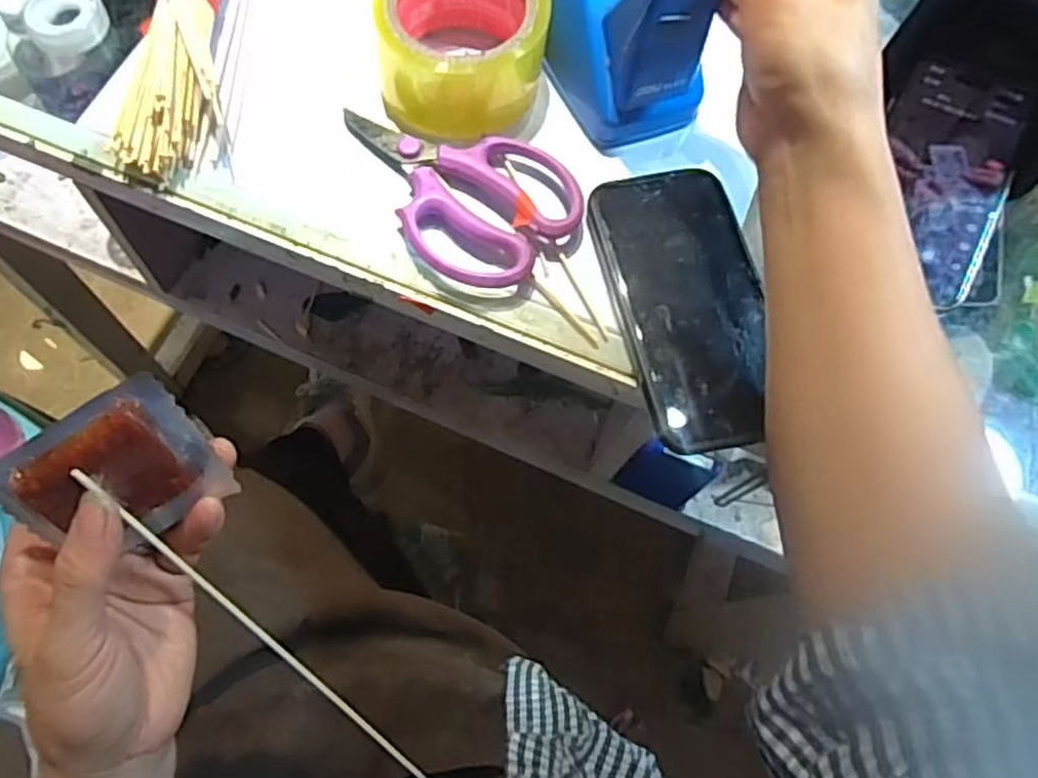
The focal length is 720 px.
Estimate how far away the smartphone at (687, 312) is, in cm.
38.2
